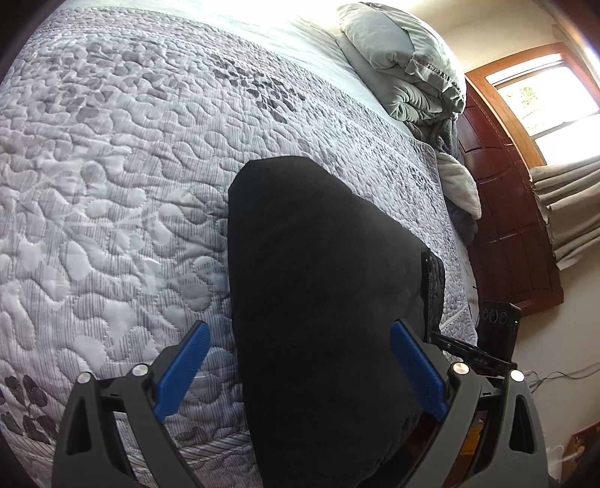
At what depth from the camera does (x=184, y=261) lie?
141 millimetres

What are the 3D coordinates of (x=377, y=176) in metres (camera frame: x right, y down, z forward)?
(0.156, -0.156, 0.423)

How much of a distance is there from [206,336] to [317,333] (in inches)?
2.31

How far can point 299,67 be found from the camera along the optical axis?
410 mm

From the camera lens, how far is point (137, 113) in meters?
0.140

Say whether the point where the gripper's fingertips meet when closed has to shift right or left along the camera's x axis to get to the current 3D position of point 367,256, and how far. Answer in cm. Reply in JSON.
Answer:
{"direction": "right", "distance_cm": 4.2}

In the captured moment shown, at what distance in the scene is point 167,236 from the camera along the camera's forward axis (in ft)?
0.448

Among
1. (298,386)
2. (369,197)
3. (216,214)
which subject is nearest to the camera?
(298,386)

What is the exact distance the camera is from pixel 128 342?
0.099 metres

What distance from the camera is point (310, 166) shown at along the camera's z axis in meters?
0.162

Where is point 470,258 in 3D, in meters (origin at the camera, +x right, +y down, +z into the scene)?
(0.922, 0.021, 0.995)

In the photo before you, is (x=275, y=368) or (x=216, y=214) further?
(x=216, y=214)

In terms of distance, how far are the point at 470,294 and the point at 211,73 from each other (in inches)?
44.21

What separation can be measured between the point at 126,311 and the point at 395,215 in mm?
435

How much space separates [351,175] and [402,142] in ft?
1.539

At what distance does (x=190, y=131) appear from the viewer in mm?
175

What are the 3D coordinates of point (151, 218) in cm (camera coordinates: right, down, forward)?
(-10.1, -2.5, 13.2)

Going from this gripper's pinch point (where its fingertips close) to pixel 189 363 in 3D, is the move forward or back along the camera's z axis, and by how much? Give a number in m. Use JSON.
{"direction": "back", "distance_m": 0.046}

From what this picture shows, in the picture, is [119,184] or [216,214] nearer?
[119,184]

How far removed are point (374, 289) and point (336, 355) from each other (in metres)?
0.047

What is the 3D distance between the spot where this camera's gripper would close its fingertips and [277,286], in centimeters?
2.1

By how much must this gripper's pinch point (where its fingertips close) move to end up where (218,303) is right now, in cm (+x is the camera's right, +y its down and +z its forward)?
(-5.5, -0.2, 1.8)

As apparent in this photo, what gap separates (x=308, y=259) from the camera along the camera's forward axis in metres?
0.129

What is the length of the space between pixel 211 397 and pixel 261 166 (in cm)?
16.3

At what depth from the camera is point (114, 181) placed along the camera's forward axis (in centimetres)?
11.7

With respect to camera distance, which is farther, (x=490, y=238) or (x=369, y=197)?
(x=490, y=238)

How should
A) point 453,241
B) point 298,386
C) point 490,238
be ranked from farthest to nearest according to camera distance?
point 490,238 > point 453,241 > point 298,386
